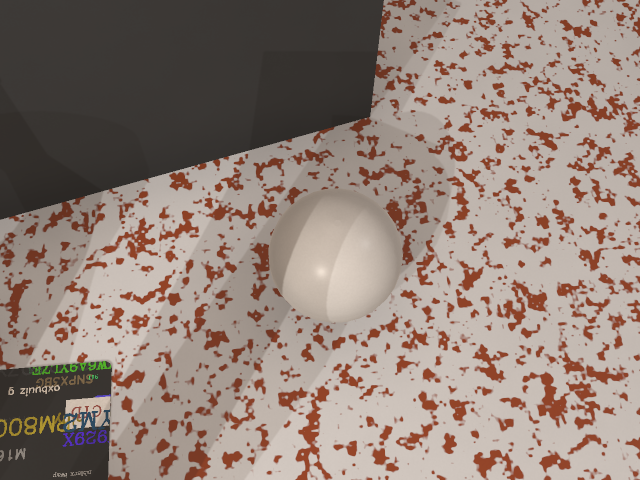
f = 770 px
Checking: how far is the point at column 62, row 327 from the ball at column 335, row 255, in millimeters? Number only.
131
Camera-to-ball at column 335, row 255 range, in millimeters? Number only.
297
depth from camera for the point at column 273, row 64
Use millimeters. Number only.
333
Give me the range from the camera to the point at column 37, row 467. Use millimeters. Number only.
310
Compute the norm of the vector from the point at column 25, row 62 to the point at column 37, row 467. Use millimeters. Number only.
160
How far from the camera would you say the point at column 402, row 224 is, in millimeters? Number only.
365
